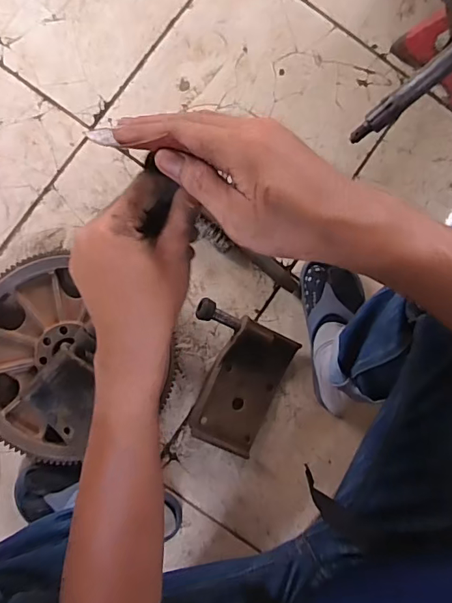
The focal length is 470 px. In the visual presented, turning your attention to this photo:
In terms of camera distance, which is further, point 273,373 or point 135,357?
point 273,373

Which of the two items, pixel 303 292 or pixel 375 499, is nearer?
pixel 375 499

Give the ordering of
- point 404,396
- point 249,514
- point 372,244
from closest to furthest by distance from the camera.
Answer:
point 372,244 → point 404,396 → point 249,514

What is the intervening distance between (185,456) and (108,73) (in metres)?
0.645

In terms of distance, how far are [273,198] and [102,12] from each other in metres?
0.729

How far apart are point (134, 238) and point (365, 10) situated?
78.7 cm

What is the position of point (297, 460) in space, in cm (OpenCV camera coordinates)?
(11.6, 25.7, 75.6)

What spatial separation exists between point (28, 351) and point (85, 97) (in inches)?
16.85

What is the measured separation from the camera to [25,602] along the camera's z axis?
0.355 metres

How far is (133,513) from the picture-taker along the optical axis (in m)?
0.311

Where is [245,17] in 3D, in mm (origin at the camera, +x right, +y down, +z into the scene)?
(34, -490, 806)

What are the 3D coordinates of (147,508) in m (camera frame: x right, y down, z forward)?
(-0.054, 0.142, 0.319)

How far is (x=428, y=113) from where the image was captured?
822 millimetres

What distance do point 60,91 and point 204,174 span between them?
0.643 meters

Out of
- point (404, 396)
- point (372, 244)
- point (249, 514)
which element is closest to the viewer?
point (372, 244)

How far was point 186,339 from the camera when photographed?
0.755 meters

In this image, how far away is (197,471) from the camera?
744 millimetres

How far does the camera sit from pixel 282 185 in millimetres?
249

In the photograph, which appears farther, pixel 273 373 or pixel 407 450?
pixel 273 373

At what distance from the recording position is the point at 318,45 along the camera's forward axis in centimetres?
80.9

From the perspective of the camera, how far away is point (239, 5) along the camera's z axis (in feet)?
2.648

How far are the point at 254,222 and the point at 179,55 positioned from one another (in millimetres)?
663

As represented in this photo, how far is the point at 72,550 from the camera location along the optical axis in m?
0.308
